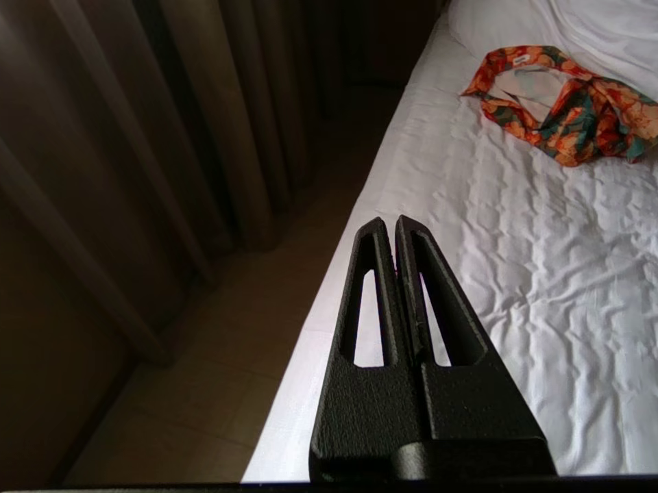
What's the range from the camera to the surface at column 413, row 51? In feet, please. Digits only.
6.6
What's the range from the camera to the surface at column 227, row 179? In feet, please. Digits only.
4.5
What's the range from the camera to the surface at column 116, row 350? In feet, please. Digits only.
4.3
